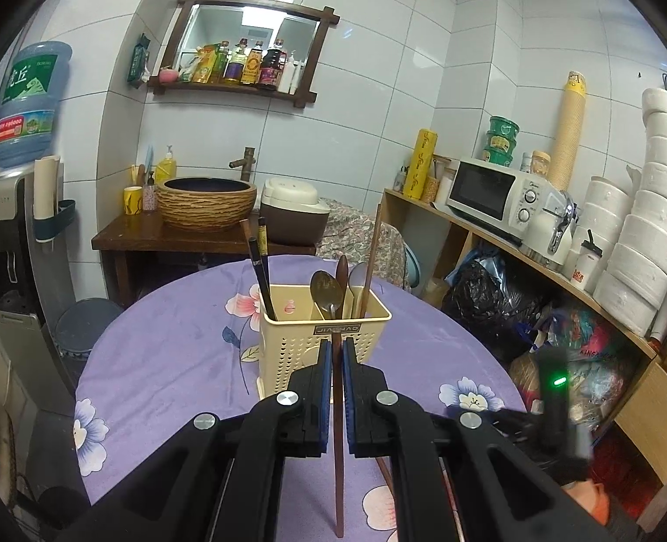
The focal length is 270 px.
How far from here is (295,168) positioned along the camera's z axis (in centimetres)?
121.2

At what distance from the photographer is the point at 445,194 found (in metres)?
1.14

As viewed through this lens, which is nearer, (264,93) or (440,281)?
(264,93)

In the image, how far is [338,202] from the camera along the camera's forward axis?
1.24 metres

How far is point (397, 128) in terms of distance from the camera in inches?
50.14

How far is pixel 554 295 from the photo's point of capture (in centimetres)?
65.0

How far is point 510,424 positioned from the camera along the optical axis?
0.19m

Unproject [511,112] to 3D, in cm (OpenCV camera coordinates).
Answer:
(95.5, -86.6, 102.1)

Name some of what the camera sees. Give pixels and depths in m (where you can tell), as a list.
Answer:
- brown chopstick (337, 444)
- counter (171, 357): 0.338 m
- cream perforated utensil holder (293, 348): 0.268 m

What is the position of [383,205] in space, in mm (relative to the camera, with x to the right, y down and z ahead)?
(276, -368, 1446)

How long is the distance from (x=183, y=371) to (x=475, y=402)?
1.568 feet

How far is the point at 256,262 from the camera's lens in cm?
21.8

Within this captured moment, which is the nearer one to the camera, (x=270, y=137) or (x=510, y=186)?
(x=510, y=186)

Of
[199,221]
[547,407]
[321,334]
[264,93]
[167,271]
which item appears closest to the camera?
[547,407]

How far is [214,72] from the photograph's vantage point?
0.80 m

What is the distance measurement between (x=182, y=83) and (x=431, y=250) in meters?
1.42

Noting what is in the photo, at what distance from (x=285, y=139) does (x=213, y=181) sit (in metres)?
0.38

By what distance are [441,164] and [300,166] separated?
0.69 m
